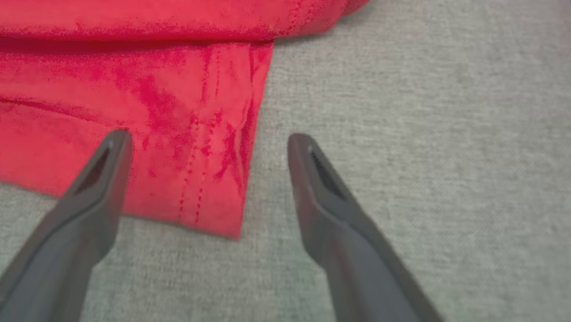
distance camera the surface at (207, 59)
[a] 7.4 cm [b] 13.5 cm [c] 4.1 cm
[b] 13.5 cm
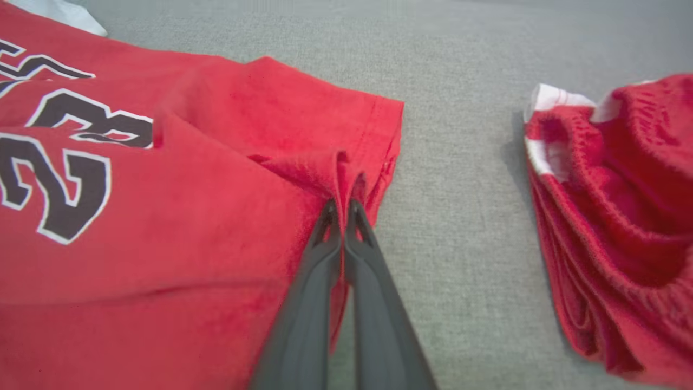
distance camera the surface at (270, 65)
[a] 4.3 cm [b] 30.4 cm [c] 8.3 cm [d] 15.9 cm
[d] 15.9 cm
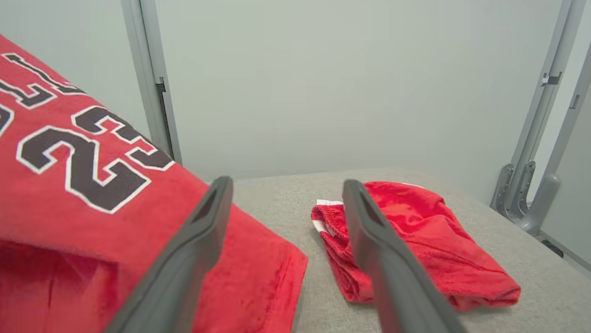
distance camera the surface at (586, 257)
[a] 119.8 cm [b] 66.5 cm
[b] 66.5 cm
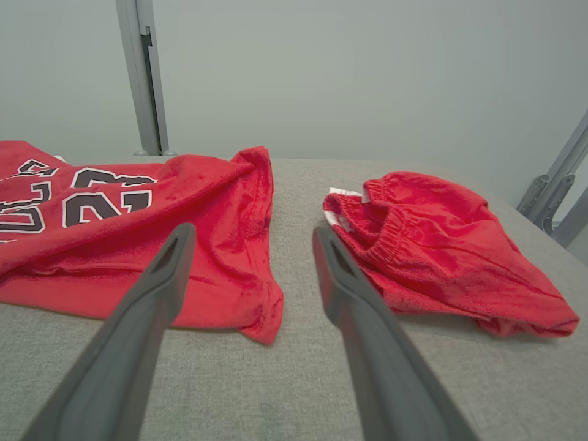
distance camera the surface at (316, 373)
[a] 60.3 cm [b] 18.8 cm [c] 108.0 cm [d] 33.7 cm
[b] 18.8 cm
